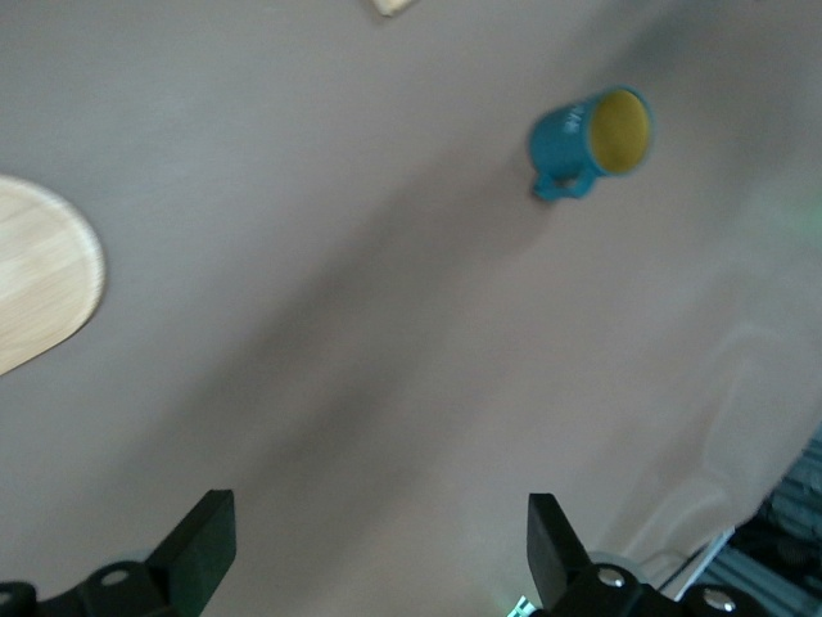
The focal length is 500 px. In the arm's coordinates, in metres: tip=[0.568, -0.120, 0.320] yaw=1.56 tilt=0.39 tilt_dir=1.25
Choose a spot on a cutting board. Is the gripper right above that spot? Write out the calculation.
Cutting board: pixel (53, 270)
Where the gripper would land: (275, 317)
Error right in the image ≈ -0.167 m
Error up in the image ≈ 0.055 m
Image right, in the arm's axes = (cos(yaw), sin(yaw)) = (cos(1.56), sin(1.56)) = (0.011, 1.000)
Image up, in the arm's axes = (-sin(yaw), cos(yaw)) = (-1.000, 0.011)
Move = error right × image right + error up × image up = -0.167 × (0.011, 1.000) + 0.055 × (-1.000, 0.011) = (-0.057, -0.166) m
Goal = tip + move = (0.568, -0.120) + (-0.057, -0.166) = (0.511, -0.286) m
Length of the move = √((-0.057)² + (-0.166)²) = 0.176 m
Lined up (within 0.02 m)? 0.176 ≥ 0.02, so no
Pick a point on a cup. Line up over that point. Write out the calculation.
Cup: pixel (572, 138)
Where the gripper would land: (275, 317)
Error right in the image ≈ 0.278 m
Error up in the image ≈ 0.159 m
Image right, in the arm's axes = (cos(yaw), sin(yaw)) = (cos(1.56), sin(1.56)) = (0.011, 1.000)
Image up, in the arm's axes = (-sin(yaw), cos(yaw)) = (-1.000, 0.011)
Move = error right × image right + error up × image up = 0.278 × (0.011, 1.000) + 0.159 × (-1.000, 0.011) = (-0.156, 0.280) m
Goal = tip + move = (0.568, -0.120) + (-0.156, 0.280) = (0.412, 0.160) m
Length of the move = √((-0.156)² + 0.280²) = 0.321 m
Already lined up (within 0.02 m)? 0.321 ≥ 0.02, so no
